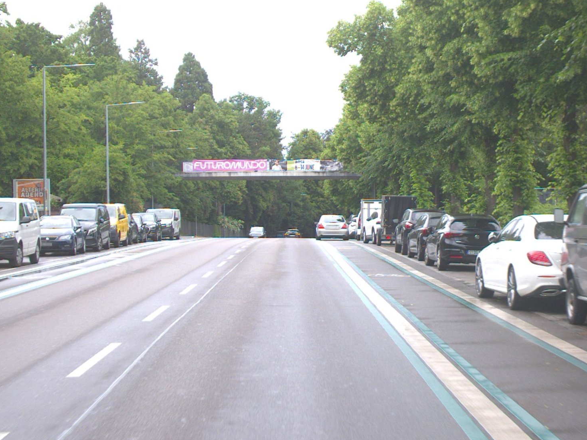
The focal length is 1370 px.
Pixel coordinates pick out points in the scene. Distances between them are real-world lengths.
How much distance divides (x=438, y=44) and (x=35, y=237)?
18764 mm

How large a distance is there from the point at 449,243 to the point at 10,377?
2416 cm

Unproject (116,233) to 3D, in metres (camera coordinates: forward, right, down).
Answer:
(54.98, -7.09, 0.54)

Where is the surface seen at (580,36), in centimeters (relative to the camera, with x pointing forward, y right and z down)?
(3272, 685, -434)

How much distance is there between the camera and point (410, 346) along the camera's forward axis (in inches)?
581

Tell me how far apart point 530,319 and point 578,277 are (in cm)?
93

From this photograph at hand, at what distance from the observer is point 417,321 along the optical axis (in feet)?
58.6

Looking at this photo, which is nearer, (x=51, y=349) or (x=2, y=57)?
(x=51, y=349)

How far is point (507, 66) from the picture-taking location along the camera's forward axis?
35.3 meters

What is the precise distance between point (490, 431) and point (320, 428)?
115cm

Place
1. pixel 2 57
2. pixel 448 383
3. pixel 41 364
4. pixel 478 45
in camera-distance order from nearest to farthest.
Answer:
pixel 448 383, pixel 41 364, pixel 478 45, pixel 2 57

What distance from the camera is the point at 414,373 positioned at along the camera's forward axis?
1252cm

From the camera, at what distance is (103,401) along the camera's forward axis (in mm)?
10564

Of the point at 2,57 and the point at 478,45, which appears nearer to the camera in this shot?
the point at 478,45

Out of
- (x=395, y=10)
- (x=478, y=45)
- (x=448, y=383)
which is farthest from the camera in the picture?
(x=395, y=10)

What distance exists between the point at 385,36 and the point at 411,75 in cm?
213

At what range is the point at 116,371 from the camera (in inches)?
481

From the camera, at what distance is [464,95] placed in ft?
161

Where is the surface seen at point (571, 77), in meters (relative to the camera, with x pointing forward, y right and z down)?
(33.23, 6.73, -3.41)

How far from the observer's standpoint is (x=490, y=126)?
160 ft

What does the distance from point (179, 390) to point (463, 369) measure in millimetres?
3073

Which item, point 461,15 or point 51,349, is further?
point 461,15

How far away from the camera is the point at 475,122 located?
161ft
